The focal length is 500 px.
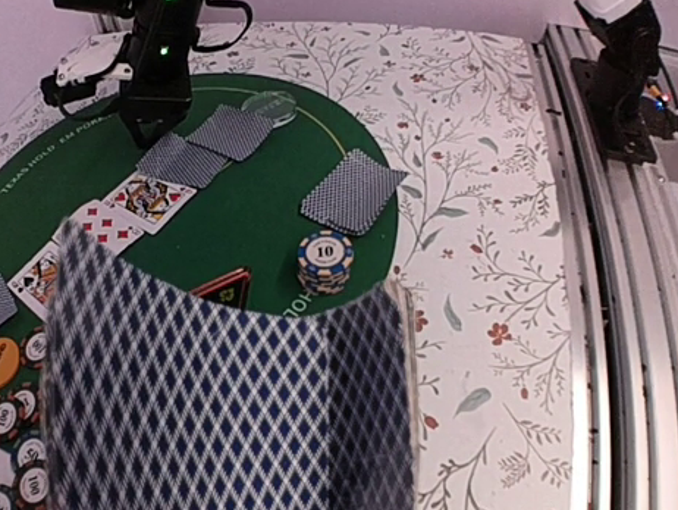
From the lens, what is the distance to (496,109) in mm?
520

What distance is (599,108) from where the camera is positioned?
50.2 centimetres

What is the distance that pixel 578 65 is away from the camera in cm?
57.0

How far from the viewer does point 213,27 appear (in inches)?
27.14

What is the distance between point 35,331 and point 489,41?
63.4cm

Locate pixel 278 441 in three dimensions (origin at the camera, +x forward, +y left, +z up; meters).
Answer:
(0.076, 0.010, -0.030)

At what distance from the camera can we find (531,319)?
0.356 metres

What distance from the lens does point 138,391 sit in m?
0.059

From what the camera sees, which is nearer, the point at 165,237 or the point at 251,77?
the point at 165,237

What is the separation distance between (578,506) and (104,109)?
0.617 metres

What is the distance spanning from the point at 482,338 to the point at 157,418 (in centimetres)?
31.8

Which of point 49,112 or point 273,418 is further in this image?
point 49,112

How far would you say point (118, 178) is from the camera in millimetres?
476

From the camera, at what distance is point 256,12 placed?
0.735 metres

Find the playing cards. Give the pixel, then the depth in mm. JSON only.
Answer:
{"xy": [232, 479], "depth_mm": 68}

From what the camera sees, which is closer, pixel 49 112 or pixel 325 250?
pixel 325 250

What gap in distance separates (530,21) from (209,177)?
54.1 centimetres

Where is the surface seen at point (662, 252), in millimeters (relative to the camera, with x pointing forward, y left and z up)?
(390, -293, 6)
